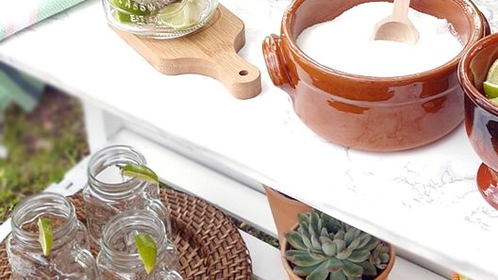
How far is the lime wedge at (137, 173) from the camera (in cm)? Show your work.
Endpoints: (119, 168), (158, 178)
True size: about 5.0 cm
Apparent size = sqrt((158 - 119)^2 + (178 - 168)^2) = 40 px
Focal length: about 920 px
Depth = focal length * true size / apparent size = 920 * 5.0 / 40 = 115.0 cm
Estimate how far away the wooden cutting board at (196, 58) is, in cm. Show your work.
Endpoints: (113, 31), (245, 31)
True size: about 11.9 cm
Apparent size = 245 - 113 = 132 px
Depth = focal length * true size / apparent size = 920 * 11.9 / 132 = 82.9 cm
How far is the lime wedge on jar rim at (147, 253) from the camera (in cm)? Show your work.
Endpoints: (140, 233), (151, 273)
True size: about 4.8 cm
Apparent size = sqrt((151 - 140)^2 + (273 - 233)^2) = 41 px
Depth = focal length * true size / apparent size = 920 * 4.8 / 41 = 107.7 cm
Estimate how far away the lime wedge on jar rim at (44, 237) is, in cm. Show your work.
Endpoints: (44, 217), (47, 258)
True size: about 4.8 cm
Apparent size = sqrt((47 - 44)^2 + (258 - 217)^2) = 41 px
Depth = focal length * true size / apparent size = 920 * 4.8 / 41 = 107.7 cm
